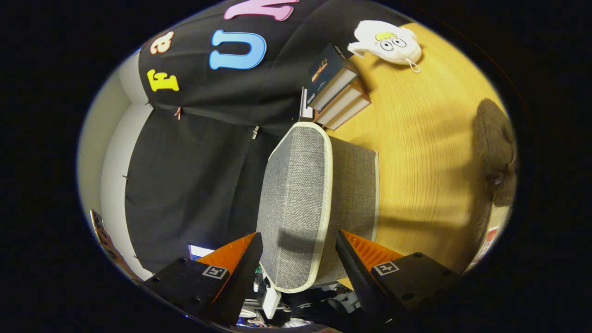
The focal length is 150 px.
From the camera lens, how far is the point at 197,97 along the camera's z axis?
794 mm

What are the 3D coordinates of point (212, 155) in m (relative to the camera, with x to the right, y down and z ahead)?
(-0.664, -0.147, 1.011)

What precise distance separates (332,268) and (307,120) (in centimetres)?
39.5

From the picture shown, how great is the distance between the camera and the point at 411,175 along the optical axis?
199mm

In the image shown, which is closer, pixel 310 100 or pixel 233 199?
pixel 310 100

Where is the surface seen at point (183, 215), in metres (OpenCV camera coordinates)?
(-0.877, 0.373, 0.848)

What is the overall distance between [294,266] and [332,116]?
382mm

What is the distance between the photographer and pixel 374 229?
229 mm

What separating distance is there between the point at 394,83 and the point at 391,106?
7.5 cm

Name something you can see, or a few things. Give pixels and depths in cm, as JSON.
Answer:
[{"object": "tabletop", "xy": [425, 152], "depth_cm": 17.6}, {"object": "grey storage box", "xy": [300, 203], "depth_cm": 16.7}]

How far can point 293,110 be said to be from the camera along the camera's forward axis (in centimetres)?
92.0

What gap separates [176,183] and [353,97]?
125.0 cm

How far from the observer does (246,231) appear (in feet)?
3.24

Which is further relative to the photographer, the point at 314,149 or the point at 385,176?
the point at 385,176

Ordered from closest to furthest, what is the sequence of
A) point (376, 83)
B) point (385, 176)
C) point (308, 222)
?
point (308, 222) < point (385, 176) < point (376, 83)

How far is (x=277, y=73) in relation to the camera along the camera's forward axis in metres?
0.63

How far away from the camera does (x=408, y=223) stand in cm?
18.1

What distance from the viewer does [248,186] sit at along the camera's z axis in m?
1.06
